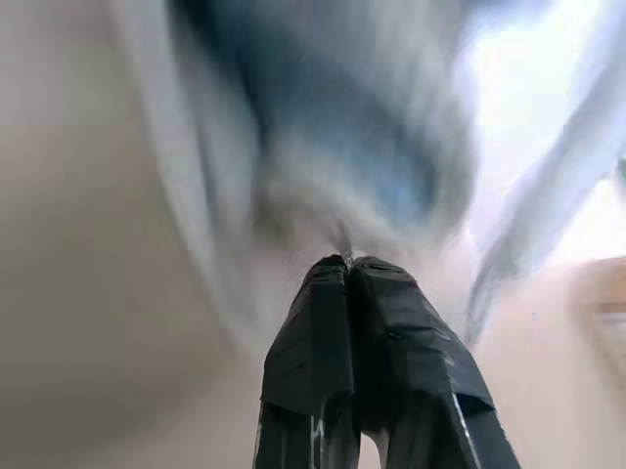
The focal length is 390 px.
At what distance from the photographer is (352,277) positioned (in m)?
0.081

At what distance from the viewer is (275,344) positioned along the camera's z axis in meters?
0.065

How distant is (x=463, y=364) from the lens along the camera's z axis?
0.191 ft

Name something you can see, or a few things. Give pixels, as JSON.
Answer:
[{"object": "blurred blue mass", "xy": [343, 148]}]

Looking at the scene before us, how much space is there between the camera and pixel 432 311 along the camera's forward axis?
68 mm

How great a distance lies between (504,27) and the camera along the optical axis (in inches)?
4.11

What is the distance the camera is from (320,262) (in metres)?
0.083

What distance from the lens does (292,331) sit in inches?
2.54

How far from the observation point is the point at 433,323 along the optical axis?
0.064 m
